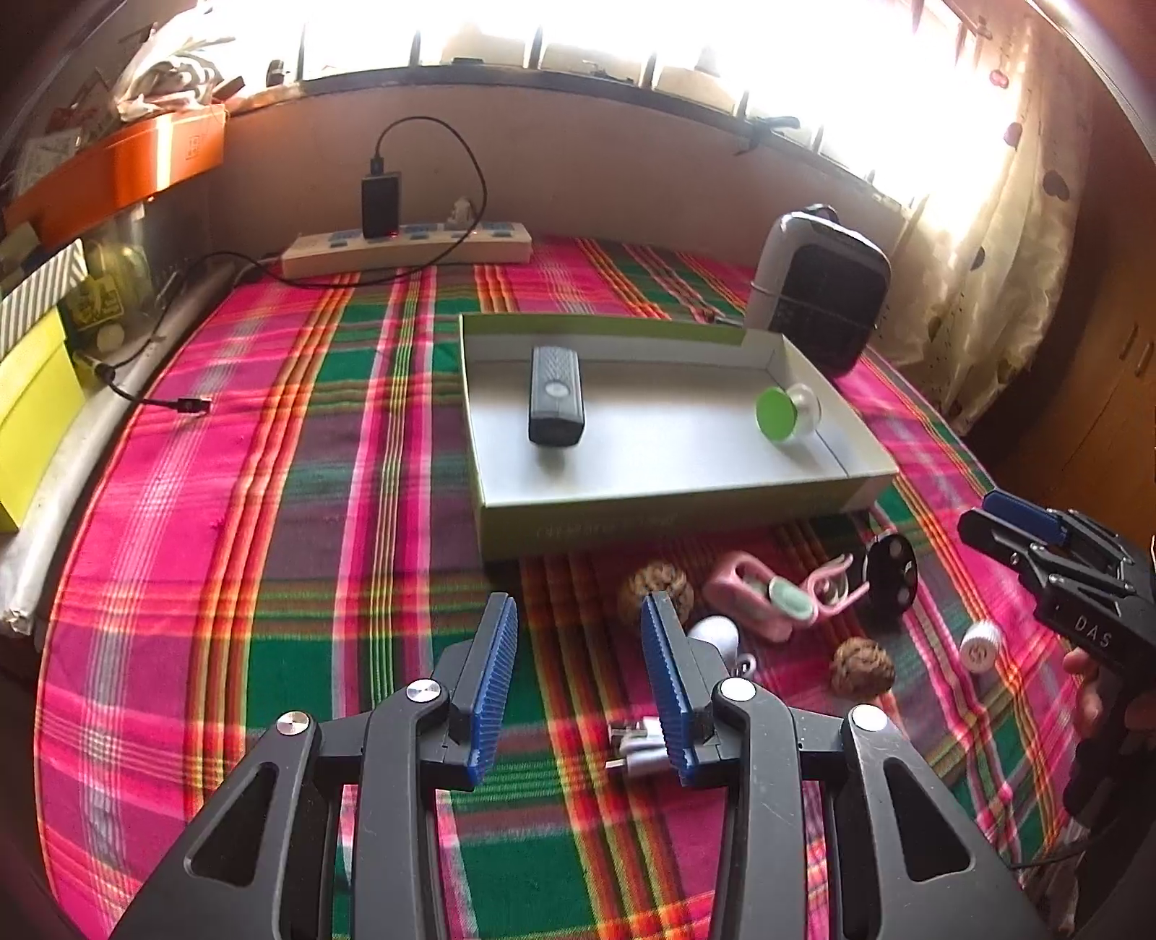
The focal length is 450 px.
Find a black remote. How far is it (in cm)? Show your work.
Pixel: (555, 379)
Edge pixels: (529, 396), (581, 396)
Size in the image = 581 − 529 = 52 px
Actual size ≈ 2.6 cm
Depth = focal length × actual size ÷ size in the image = 450 × 2.6 ÷ 52 = 22.5 cm
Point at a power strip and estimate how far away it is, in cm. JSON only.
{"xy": [499, 243], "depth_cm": 38.2}
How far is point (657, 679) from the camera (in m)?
0.094
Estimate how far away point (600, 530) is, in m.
0.176
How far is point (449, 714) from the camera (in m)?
0.072
